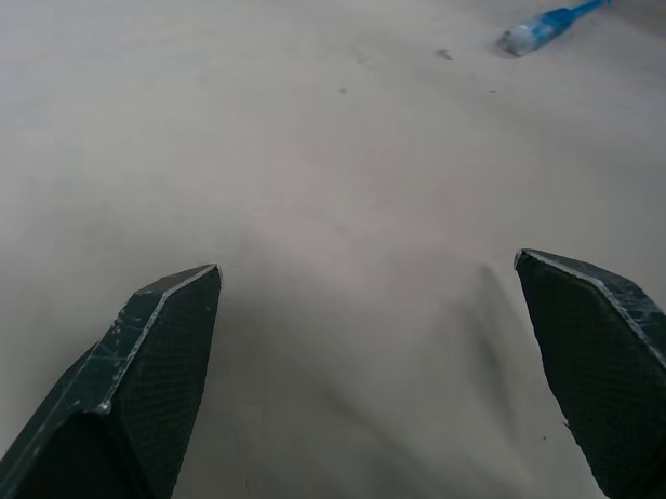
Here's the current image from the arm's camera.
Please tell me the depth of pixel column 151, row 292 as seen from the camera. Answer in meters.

About 0.073 m from the camera.

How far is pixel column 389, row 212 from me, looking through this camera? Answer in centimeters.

It's about 12.5 cm away.

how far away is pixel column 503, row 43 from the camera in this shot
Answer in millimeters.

It's roughly 179 mm from the lens.

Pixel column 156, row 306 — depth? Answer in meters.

Somewhere near 0.068 m.

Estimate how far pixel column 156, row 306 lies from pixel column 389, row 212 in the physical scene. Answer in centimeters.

I get 7.5 cm.

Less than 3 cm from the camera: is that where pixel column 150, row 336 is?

No

